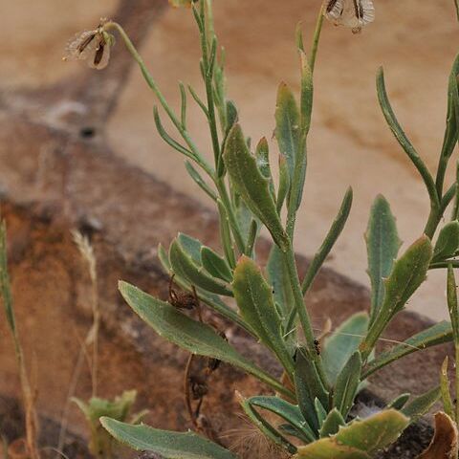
Quick question, how long is the green leaf at (189, 332)? In inches, please. Round it.

2 inches end to end.

What is the true 3D distance from the green leaf at (189, 332) to the dried flower head at (92, 47)? In inches, please. Round it.

Just about 3 inches.

